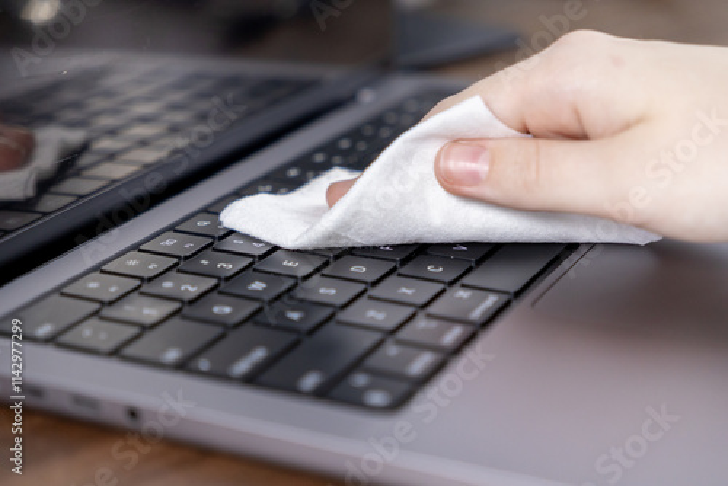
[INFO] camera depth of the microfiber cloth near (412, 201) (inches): 16.6
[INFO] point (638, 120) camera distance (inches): 15.7
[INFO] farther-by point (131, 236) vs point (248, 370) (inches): 3.7
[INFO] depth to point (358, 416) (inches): 13.5
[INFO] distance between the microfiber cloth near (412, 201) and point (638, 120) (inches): 3.1
